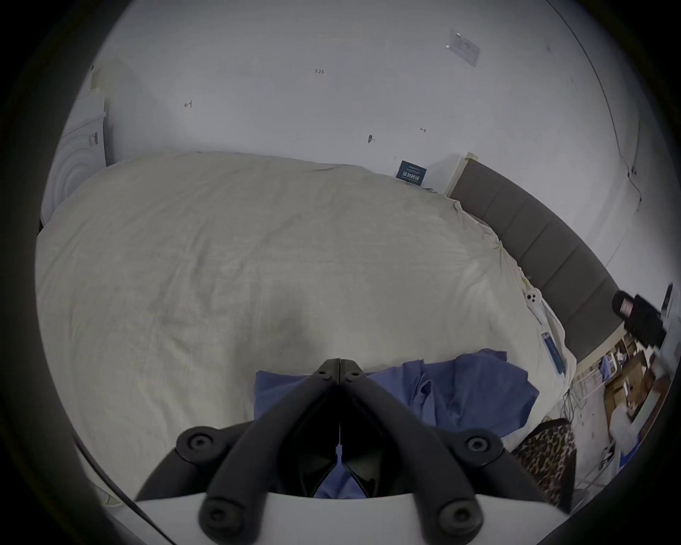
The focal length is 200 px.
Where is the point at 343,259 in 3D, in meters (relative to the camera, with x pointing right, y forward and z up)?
(0.005, 0.388, 0.027)

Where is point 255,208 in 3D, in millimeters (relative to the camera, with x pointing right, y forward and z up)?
(-201, 433, 153)

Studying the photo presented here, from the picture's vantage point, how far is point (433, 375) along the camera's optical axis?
0.840 feet

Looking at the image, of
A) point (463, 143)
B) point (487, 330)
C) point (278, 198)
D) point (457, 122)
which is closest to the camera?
point (487, 330)

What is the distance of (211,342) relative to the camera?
20.9 cm

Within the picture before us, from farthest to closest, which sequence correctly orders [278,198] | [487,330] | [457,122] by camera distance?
[457,122]
[278,198]
[487,330]

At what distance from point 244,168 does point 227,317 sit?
24.10 inches

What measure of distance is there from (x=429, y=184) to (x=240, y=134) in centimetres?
112.9

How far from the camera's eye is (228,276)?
28.4cm

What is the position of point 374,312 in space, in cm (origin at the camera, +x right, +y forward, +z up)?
(5.4, 31.9, -6.4)

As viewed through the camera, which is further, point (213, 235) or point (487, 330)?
point (487, 330)

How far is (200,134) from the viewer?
704mm

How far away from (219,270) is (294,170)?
567mm

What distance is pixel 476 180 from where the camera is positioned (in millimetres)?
859

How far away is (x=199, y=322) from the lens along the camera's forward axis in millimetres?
220

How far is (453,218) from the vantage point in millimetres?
763

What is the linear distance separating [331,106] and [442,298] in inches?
38.20

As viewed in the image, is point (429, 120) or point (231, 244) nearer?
point (231, 244)

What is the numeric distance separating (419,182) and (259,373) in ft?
4.153

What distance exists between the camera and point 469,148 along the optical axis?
0.935 m

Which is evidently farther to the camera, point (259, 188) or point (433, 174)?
point (433, 174)

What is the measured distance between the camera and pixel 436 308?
36.5cm

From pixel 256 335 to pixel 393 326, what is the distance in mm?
209
